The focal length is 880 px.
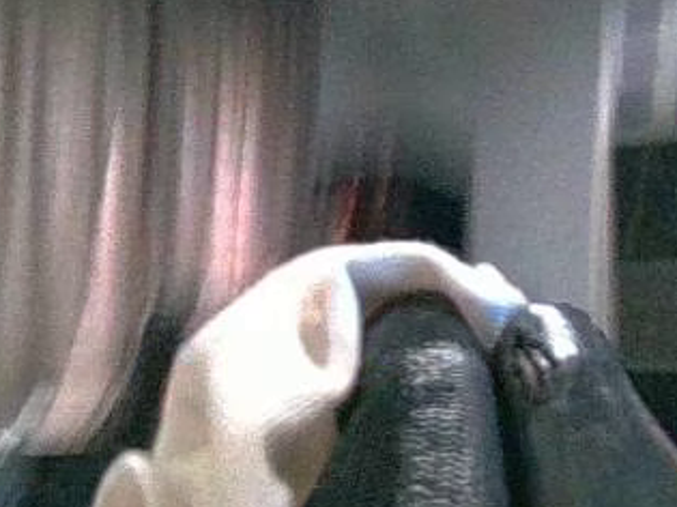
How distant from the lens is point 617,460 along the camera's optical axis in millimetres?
63

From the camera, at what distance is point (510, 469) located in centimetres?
6.9

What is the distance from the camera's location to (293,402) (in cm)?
8.3

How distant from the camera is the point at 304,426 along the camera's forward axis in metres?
0.082

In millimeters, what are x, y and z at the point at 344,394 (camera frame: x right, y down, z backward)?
(1, 13, -81)

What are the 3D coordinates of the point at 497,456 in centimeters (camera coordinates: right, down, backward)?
(1.2, 1.6, -6.8)

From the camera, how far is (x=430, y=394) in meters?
0.069

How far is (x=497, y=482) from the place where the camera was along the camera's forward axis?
0.065 m

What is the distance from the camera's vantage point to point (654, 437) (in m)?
0.067

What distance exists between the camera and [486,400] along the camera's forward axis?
0.073 m

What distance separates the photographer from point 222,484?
0.271 feet

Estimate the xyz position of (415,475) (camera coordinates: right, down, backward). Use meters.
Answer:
(0.006, 0.016, -0.063)
